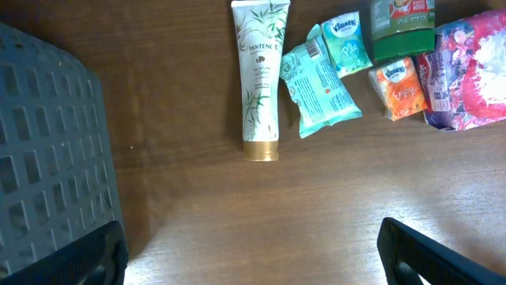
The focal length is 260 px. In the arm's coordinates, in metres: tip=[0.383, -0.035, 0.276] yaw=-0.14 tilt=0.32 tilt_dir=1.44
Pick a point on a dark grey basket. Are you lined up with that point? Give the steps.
Dark grey basket: pixel (58, 191)
Spot straight below the gripper: (253, 145)
Offset right in the picture ≈ -0.185 m
Offset up in the picture ≈ -0.034 m
Picture right, in the arm's axes = (cos(yaw), sin(yaw)) = (cos(-0.14), sin(-0.14)) = (0.990, -0.140)
Picture up, in the arm's axes = (-sin(yaw), cos(yaw)) = (0.140, 0.990)
Move = offset right × picture right + offset up × picture up = -0.185 × (0.990, -0.140) + (-0.034) × (0.140, 0.990) = (-0.188, -0.008) m
Target = tip + move = (0.383, -0.035) + (-0.188, -0.008) = (0.195, -0.043) m
Length of the move = √((-0.188)² + (-0.008)²) = 0.188 m
Lined up (within 0.02 m)? 0.188 ≥ 0.02, so no
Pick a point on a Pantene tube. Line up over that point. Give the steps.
Pantene tube: pixel (261, 15)
Spot straight below the gripper: (253, 145)
Offset right in the picture ≈ 0.007 m
Offset up in the picture ≈ 0.166 m
Picture right, in the arm's axes = (cos(yaw), sin(yaw)) = (cos(-0.14), sin(-0.14)) = (0.990, -0.140)
Picture up, in the arm's axes = (-sin(yaw), cos(yaw)) = (0.140, 0.990)
Move = offset right × picture right + offset up × picture up = 0.007 × (0.990, -0.140) + 0.166 × (0.140, 0.990) = (0.030, 0.163) m
Target = tip + move = (0.383, -0.035) + (0.030, 0.163) = (0.413, 0.128) m
Length of the move = √(0.030² + 0.163²) = 0.166 m
Lined up before moving (within 0.02 m)? 0.166 ≥ 0.02, so no
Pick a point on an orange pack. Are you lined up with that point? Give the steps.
Orange pack: pixel (394, 78)
Spot straight below the gripper: (253, 145)
Offset right in the picture ≈ 0.183 m
Offset up in the picture ≈ 0.088 m
Picture right, in the arm's axes = (cos(yaw), sin(yaw)) = (cos(-0.14), sin(-0.14)) = (0.990, -0.140)
Picture up, in the arm's axes = (-sin(yaw), cos(yaw)) = (0.140, 0.990)
Move = offset right × picture right + offset up × picture up = 0.183 × (0.990, -0.140) + 0.088 × (0.140, 0.990) = (0.193, 0.061) m
Target = tip + move = (0.383, -0.035) + (0.193, 0.061) = (0.576, 0.026) m
Length of the move = √(0.193² + 0.061²) = 0.202 m
Lined up (within 0.02 m)? 0.202 ≥ 0.02, so no
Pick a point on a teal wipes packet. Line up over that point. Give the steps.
Teal wipes packet: pixel (320, 96)
Spot straight below the gripper: (253, 145)
Offset right in the picture ≈ 0.085 m
Offset up in the picture ≈ 0.063 m
Picture right, in the arm's axes = (cos(yaw), sin(yaw)) = (cos(-0.14), sin(-0.14)) = (0.990, -0.140)
Picture up, in the arm's axes = (-sin(yaw), cos(yaw)) = (0.140, 0.990)
Move = offset right × picture right + offset up × picture up = 0.085 × (0.990, -0.140) + 0.063 × (0.140, 0.990) = (0.093, 0.050) m
Target = tip + move = (0.383, -0.035) + (0.093, 0.050) = (0.476, 0.015) m
Length of the move = √(0.093² + 0.050²) = 0.106 m
Lined up before moving (within 0.02 m)? 0.106 ≥ 0.02, so no
